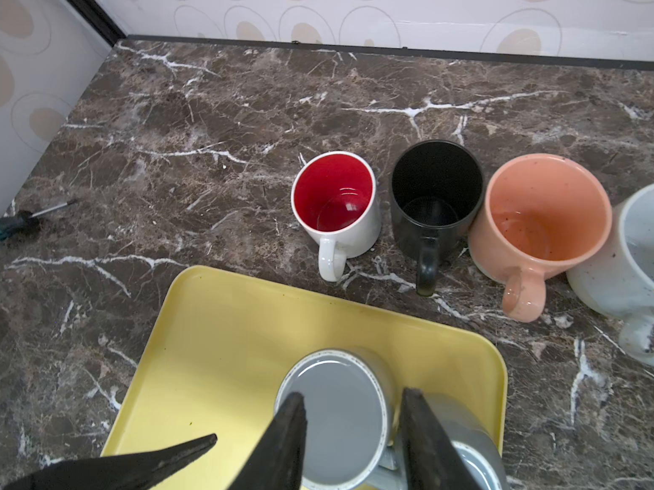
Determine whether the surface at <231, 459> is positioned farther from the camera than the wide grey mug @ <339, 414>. Yes
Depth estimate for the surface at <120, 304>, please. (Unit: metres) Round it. 0.39 m from the camera.
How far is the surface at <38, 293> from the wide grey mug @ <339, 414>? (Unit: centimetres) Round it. Around 48 cm, point to point.
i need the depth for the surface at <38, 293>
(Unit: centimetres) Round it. Looks like 44 cm.
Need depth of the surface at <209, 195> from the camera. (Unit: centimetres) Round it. It's about 42 cm away.
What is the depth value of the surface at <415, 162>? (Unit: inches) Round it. 11 in or so.
